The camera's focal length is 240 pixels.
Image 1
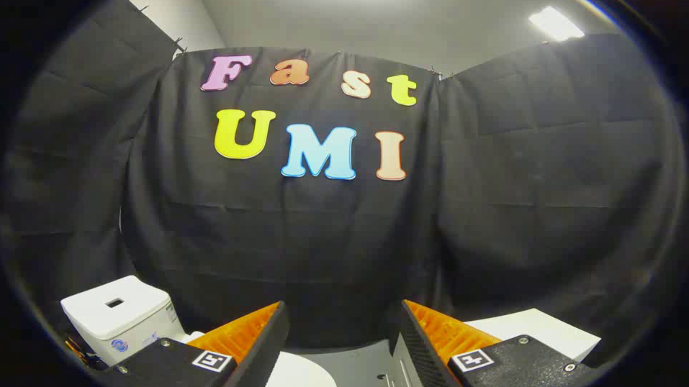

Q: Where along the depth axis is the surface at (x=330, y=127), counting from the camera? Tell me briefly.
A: Depth: 48.6 in.
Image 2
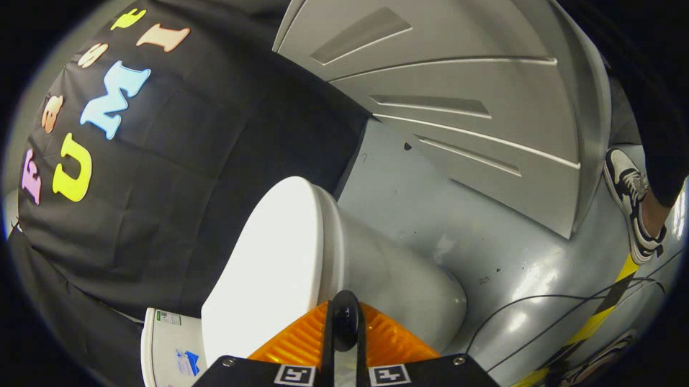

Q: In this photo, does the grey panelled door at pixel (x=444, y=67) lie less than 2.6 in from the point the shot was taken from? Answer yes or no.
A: No
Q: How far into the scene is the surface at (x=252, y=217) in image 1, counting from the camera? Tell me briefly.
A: I'd say 41.5 in.
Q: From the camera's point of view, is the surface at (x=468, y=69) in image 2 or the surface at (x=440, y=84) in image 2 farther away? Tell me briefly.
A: The more distant is the surface at (x=440, y=84) in image 2.
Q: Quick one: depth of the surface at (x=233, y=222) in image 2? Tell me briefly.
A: 35.8 in or so.
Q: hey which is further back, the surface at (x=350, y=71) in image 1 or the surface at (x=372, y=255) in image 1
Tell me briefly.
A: The surface at (x=350, y=71) in image 1, by depth.
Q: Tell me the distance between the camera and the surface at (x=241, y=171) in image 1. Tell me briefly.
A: I'd say 42.8 in.
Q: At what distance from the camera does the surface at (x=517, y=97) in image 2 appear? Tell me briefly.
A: 4.7 in or so.
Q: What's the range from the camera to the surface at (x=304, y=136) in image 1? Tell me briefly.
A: Somewhere near 47.0 in.
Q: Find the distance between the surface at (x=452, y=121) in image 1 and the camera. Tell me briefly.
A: Roughly 48.0 in from the viewpoint.
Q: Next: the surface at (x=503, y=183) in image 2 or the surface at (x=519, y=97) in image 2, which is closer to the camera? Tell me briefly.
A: Going with the surface at (x=519, y=97) in image 2.
